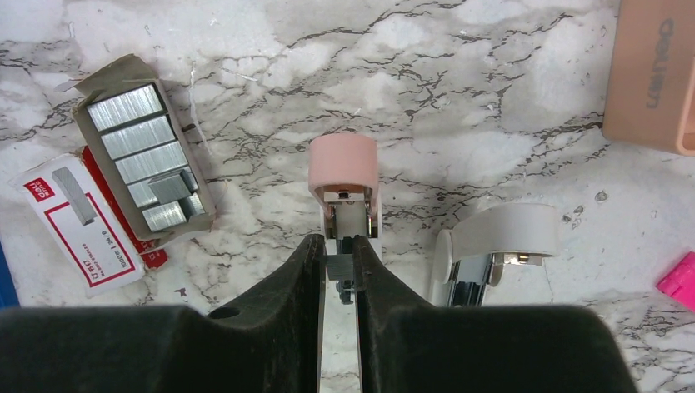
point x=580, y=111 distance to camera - 16.4 centimetres.
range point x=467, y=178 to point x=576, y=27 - 7.9 centimetres.
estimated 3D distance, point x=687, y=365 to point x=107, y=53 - 34.4 centimetres.
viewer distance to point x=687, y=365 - 19.9 centimetres.
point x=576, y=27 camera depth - 15.4 centimetres.
